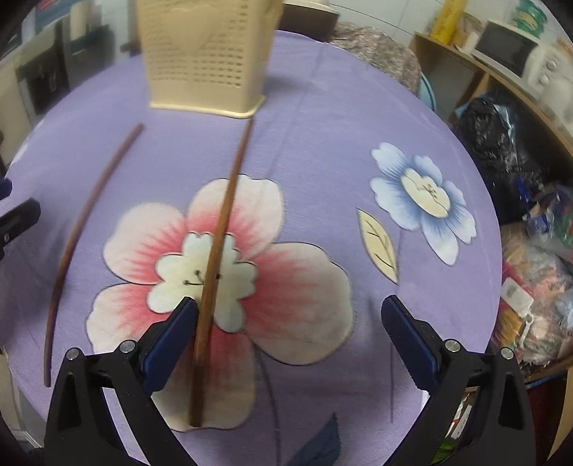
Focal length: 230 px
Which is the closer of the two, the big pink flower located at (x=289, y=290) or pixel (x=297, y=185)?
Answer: big pink flower located at (x=289, y=290)
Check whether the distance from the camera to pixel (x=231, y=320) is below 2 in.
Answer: No.
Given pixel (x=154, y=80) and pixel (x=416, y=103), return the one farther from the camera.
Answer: pixel (x=416, y=103)
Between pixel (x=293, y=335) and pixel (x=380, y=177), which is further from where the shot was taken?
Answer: pixel (x=380, y=177)
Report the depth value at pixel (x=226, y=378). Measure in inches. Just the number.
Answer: 3.9
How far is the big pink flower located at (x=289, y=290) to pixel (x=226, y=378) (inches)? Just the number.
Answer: 2.4
